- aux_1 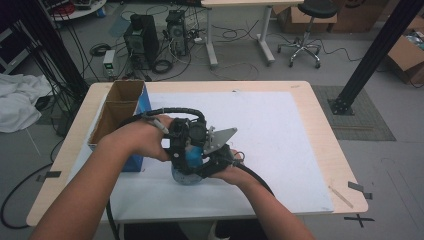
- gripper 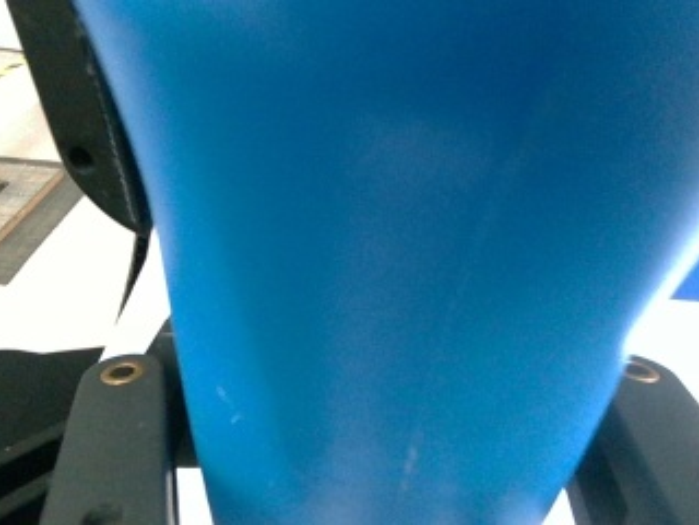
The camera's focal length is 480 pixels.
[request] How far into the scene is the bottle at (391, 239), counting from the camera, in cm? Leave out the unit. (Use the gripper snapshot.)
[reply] 4.3
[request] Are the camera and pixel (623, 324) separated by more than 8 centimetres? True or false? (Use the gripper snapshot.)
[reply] false
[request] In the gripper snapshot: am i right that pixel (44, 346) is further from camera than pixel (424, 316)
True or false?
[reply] true
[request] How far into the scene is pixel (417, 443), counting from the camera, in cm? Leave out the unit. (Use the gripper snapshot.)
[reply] 5.9
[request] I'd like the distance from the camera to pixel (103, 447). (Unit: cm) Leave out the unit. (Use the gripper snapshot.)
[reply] 5.8
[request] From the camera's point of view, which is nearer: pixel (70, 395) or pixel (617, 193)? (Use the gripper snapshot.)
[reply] pixel (617, 193)
